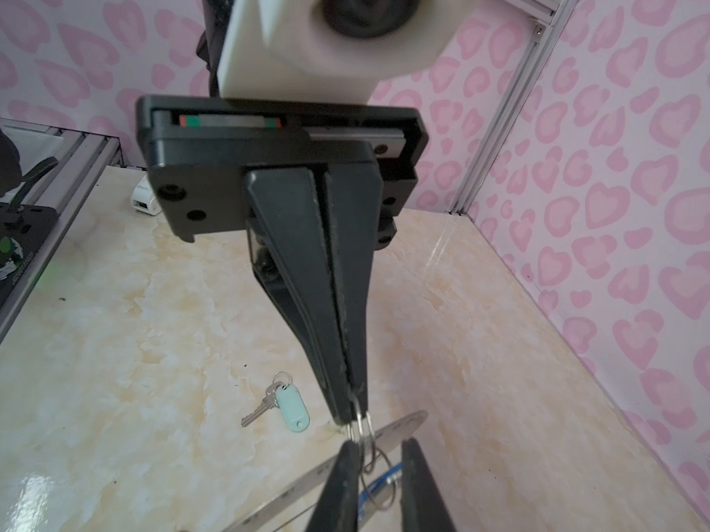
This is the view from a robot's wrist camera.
Compared to the point at (x=334, y=368), how much farther from the lens is the point at (x=705, y=476)? I need it in inches. A rough figure will do. Just the number.
11
Quick one: the point at (x=234, y=490) or the point at (x=106, y=122), which is farther out from the camera?
point at (x=106, y=122)
Can you see whether the point at (x=454, y=200) or the point at (x=459, y=59) is farther from the camera?
point at (x=454, y=200)
Let me know the depth of the point at (x=564, y=206). I need it in inches. A rough figure will do. Just the number.
23
